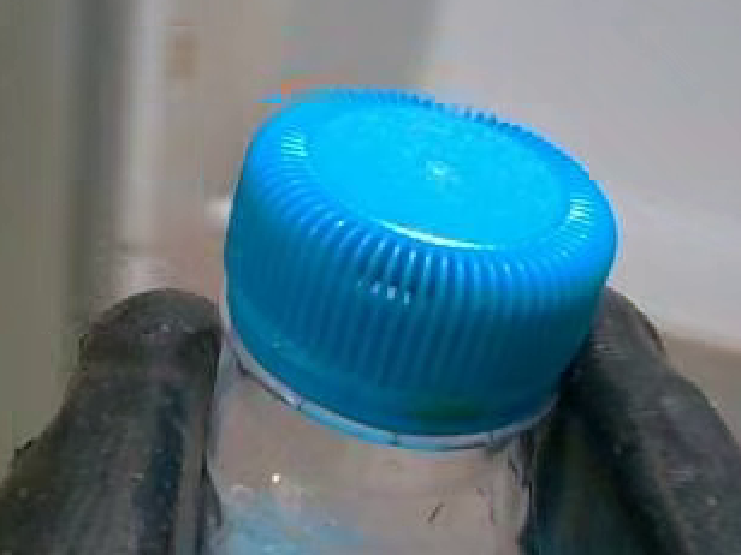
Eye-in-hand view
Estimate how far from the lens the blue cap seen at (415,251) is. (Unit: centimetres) 6.9
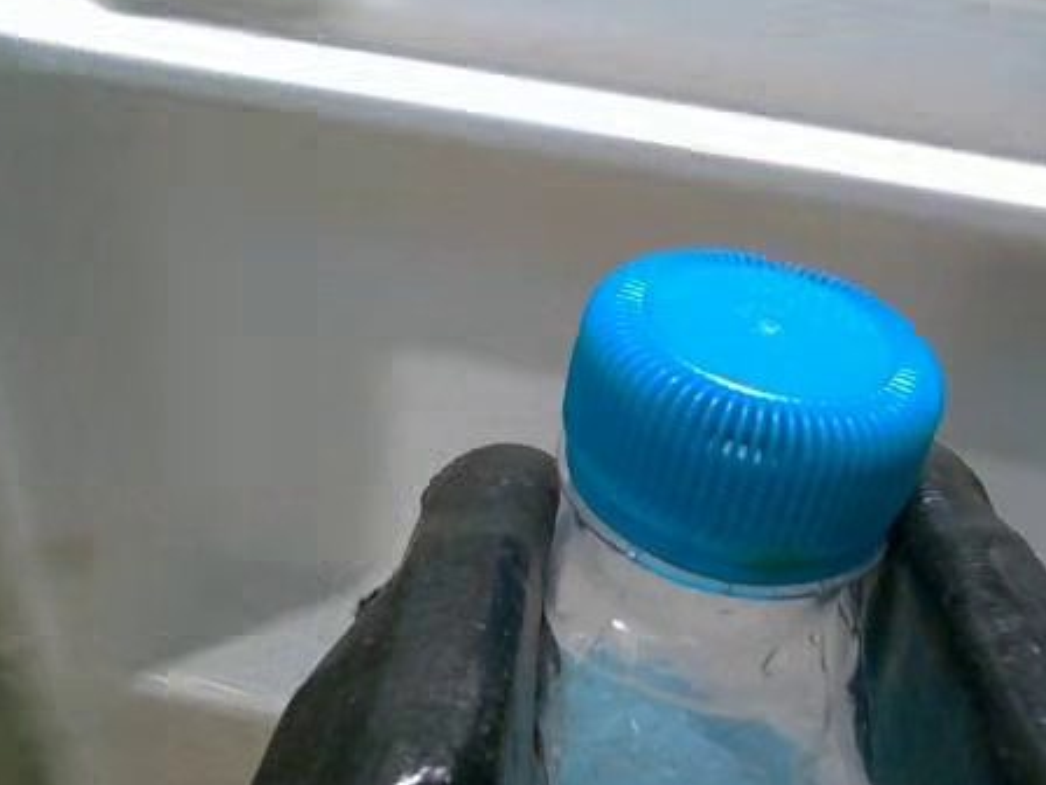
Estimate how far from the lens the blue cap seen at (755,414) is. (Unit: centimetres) 6.9
